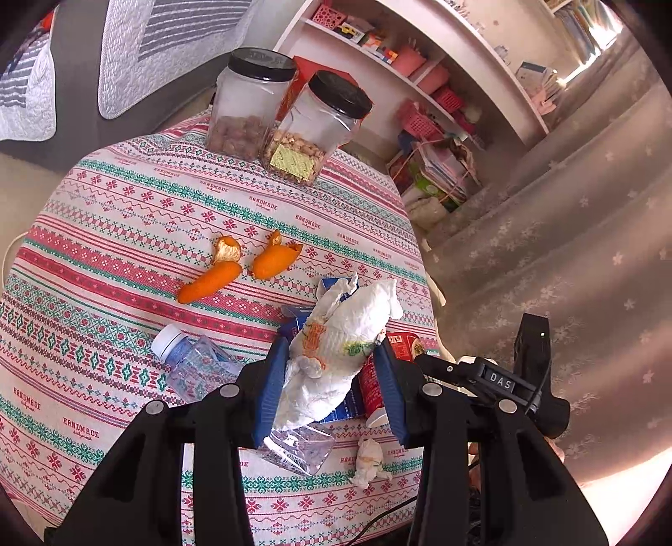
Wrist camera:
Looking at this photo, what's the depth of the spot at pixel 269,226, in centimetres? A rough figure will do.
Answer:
33 cm
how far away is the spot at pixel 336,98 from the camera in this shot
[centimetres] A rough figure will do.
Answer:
26 cm
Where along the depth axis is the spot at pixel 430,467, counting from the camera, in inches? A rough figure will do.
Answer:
2 in
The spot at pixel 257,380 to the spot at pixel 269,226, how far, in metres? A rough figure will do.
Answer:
0.27 m
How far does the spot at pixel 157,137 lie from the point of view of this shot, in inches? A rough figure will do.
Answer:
12 in
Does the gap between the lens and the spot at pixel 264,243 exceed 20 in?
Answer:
no
